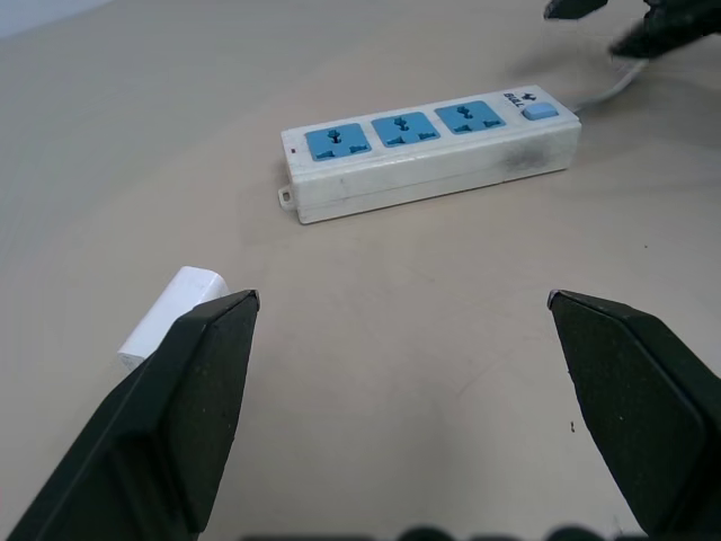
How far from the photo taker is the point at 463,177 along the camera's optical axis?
0.264 m

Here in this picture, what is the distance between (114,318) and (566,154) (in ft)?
0.886

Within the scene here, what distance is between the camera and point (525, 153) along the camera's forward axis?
10.28 inches

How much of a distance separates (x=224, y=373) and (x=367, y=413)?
0.115 m

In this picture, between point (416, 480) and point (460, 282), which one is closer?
point (416, 480)

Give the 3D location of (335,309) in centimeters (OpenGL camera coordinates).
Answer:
(-1.3, -1.9, -22.1)

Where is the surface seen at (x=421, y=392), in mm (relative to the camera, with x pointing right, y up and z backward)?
(26, -52, -190)

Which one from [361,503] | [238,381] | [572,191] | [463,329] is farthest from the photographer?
[572,191]

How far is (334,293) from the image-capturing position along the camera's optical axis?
0.228 metres

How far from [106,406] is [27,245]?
0.256 metres

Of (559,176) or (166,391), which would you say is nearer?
(166,391)

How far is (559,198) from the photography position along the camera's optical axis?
27.2cm

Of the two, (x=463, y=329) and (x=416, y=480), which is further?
(x=463, y=329)

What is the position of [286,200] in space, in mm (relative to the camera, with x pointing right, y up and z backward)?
(-46, 44, -273)

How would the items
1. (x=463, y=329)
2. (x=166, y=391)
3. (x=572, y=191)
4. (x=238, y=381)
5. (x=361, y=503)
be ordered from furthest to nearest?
(x=572, y=191), (x=463, y=329), (x=361, y=503), (x=238, y=381), (x=166, y=391)

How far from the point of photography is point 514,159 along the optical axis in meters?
0.262

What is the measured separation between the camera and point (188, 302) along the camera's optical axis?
179mm

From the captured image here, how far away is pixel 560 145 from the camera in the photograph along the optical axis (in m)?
0.264

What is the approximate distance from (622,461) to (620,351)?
1.9 centimetres

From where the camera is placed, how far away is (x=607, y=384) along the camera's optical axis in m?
0.079

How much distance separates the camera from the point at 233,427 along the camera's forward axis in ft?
0.274

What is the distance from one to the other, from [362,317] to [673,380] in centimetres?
16.1
